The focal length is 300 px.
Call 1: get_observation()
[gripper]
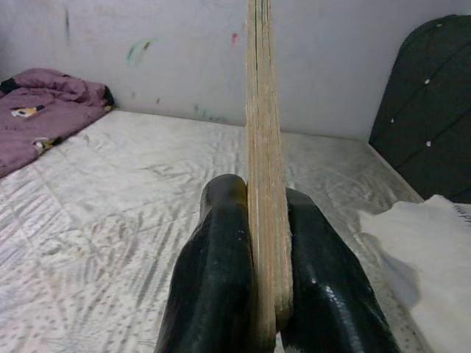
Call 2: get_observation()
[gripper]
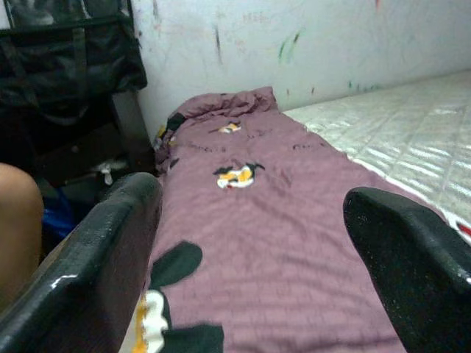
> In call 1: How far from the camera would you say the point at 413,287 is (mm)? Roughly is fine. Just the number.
554
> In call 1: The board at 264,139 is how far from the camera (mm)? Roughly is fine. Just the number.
81
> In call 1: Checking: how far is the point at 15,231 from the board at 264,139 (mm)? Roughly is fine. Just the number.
785
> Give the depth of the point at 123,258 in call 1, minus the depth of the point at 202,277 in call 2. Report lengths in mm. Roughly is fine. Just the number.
237
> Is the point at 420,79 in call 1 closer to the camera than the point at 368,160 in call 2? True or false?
False
